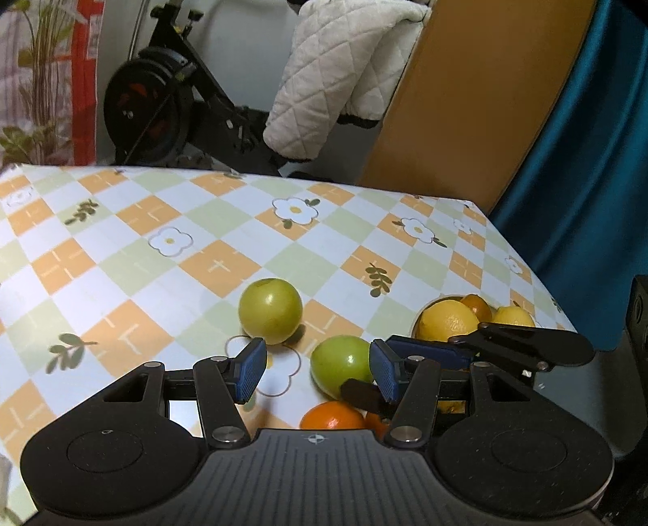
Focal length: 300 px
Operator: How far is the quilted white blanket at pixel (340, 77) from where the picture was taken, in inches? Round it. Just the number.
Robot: 23
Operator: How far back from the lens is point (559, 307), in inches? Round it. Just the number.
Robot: 16
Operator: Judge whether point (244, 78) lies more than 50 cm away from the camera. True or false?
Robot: True
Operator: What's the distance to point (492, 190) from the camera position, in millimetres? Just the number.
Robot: 581
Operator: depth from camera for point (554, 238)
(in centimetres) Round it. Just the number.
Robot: 51
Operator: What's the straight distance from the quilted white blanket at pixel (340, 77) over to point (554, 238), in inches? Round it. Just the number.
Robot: 24
